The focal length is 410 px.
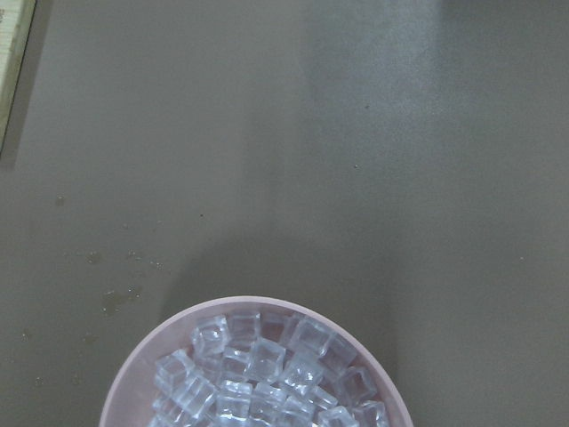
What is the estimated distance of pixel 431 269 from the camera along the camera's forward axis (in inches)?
12.91

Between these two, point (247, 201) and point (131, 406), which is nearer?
point (131, 406)

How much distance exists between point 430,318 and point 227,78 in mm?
275

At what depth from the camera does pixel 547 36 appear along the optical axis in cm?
33.2

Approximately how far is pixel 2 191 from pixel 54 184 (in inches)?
2.43

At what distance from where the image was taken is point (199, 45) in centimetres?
39.3

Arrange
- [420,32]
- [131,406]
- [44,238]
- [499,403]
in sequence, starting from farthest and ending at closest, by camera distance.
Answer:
[44,238] → [420,32] → [499,403] → [131,406]

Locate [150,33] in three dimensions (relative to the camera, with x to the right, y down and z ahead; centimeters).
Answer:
(-13.3, -17.7, 40.6)

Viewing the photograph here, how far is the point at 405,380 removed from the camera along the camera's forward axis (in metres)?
0.321

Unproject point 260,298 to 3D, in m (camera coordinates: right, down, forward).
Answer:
(-0.015, 0.053, 0.254)

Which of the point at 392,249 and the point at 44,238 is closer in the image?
the point at 392,249

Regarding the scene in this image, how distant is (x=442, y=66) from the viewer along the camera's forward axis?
346 mm

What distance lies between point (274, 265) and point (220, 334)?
81 mm

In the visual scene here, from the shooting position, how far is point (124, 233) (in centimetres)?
38.5

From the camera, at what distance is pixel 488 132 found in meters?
0.332

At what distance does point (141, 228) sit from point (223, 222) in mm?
80

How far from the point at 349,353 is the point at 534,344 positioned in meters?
0.151

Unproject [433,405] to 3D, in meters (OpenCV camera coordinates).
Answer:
(0.114, 0.148, 0.315)

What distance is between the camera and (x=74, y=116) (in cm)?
41.1

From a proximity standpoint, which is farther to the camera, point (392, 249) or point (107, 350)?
point (107, 350)

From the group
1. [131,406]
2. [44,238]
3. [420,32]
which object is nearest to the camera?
[131,406]

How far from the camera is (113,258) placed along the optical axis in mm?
384

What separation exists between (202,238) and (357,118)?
17.3cm
